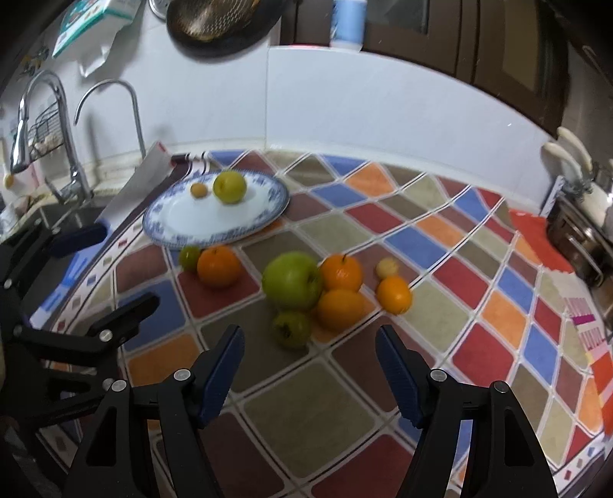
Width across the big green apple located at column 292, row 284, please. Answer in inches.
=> Approximately 1.9 inches.
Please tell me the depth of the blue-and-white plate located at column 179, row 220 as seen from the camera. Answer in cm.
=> Depth: 29.0 centimeters.
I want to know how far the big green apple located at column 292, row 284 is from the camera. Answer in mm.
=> It's 175 millimeters away.
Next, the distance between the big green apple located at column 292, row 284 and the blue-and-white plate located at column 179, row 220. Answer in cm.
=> I get 21.8 centimeters.
